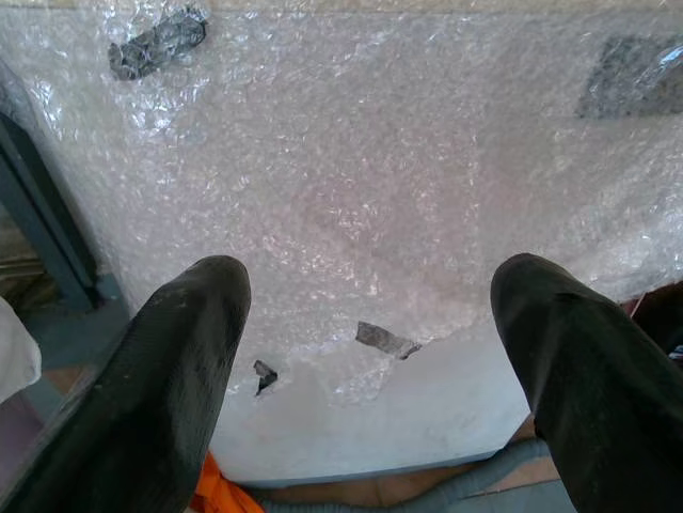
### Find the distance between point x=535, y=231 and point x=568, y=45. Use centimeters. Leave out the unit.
13.6

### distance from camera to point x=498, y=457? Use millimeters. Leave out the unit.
944

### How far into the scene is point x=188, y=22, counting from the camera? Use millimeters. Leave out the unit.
256

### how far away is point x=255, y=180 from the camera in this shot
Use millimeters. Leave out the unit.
311

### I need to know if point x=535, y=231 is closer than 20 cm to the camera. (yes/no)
No

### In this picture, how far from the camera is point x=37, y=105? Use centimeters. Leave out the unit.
28.5

